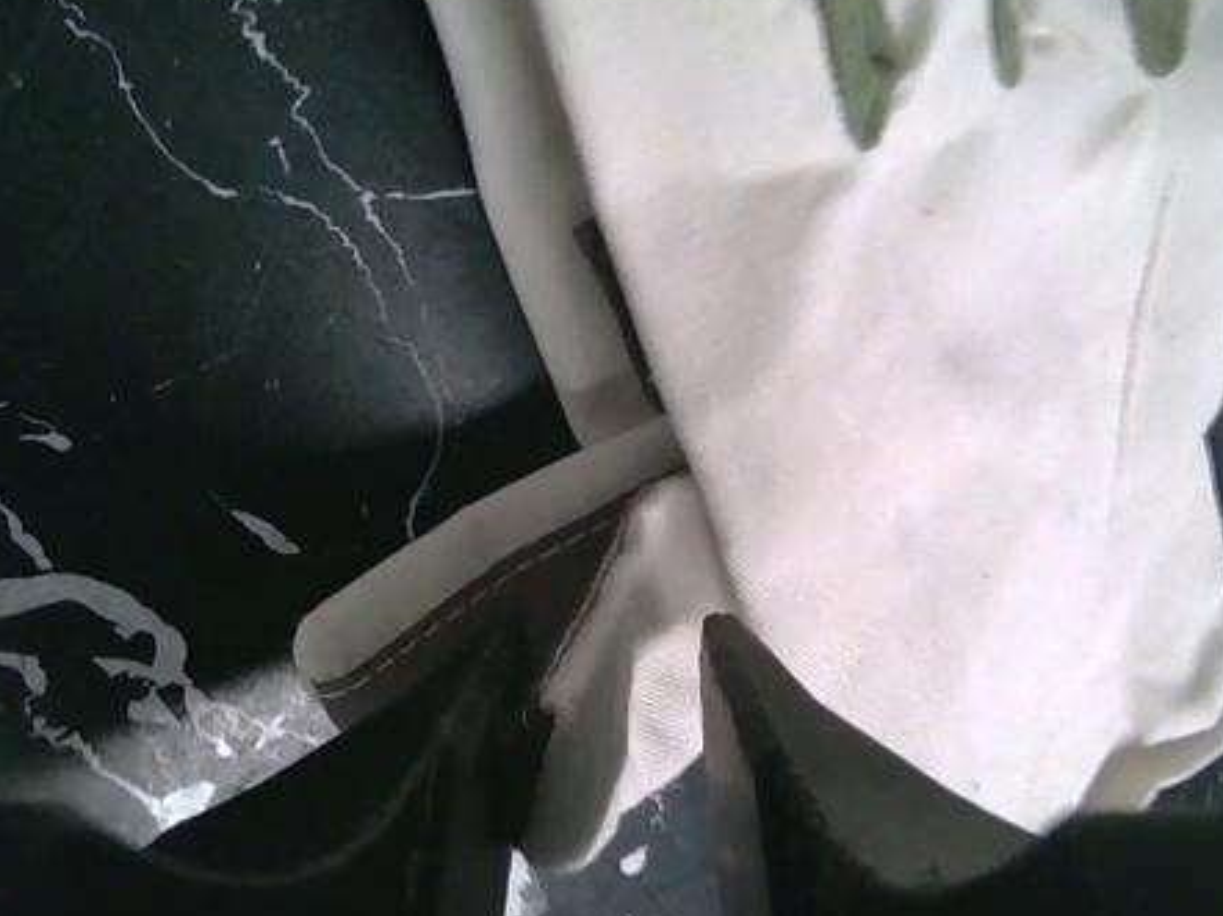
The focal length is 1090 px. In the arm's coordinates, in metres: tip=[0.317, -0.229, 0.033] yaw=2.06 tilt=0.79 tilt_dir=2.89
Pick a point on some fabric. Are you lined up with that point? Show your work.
Fabric: at (936, 350)
Going straight down, the gripper lands at: (612, 635)
Offset right in the picture ≈ 0.052 m
Offset up in the picture ≈ 0.036 m
Picture right, in the arm's axes = (cos(yaw), sin(yaw)) = (cos(2.06), sin(2.06)) = (-0.470, 0.883)
Picture up, in the arm's axes = (-sin(yaw), cos(yaw)) = (-0.883, -0.470)
Move = offset right × picture right + offset up × picture up = 0.052 × (-0.470, 0.883) + 0.036 × (-0.883, -0.470) = (-0.056, 0.029) m
Target = tip + move = (0.317, -0.229) + (-0.056, 0.029) = (0.261, -0.200) m
Distance to move = √((-0.056)² + 0.029²) = 0.063 m
Lined up (within 0.02 m)? 0.063 ≥ 0.02, so no
